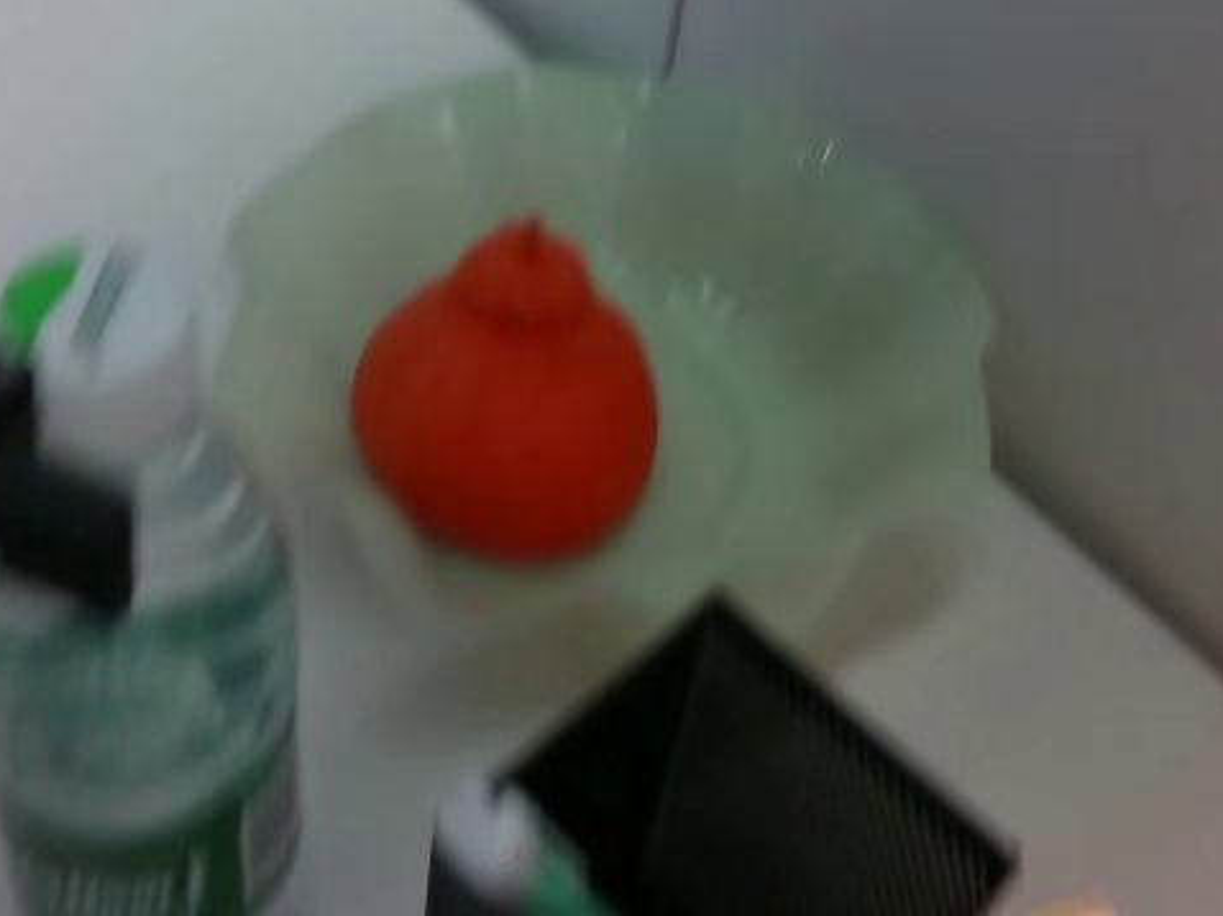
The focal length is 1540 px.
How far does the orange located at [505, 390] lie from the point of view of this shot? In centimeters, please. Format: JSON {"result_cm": 40.3}
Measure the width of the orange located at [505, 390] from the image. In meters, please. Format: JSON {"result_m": 0.080}
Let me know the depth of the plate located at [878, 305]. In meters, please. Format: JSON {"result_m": 0.478}
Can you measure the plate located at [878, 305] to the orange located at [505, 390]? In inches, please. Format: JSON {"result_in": 5.3}
